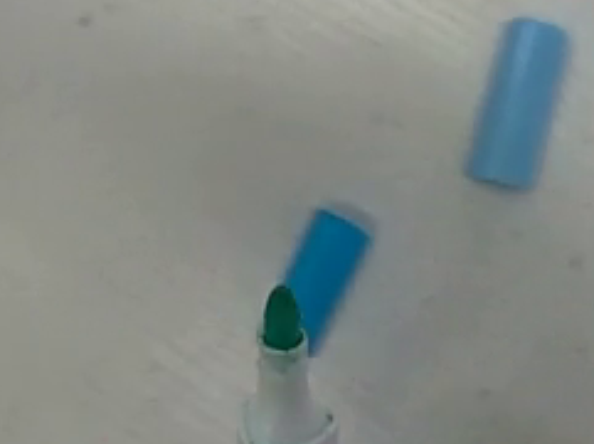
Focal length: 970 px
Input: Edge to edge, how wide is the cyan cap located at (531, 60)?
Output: 1.3 cm
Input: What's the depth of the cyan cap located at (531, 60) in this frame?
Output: 17.8 cm
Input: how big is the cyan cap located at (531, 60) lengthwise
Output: 3.0 cm
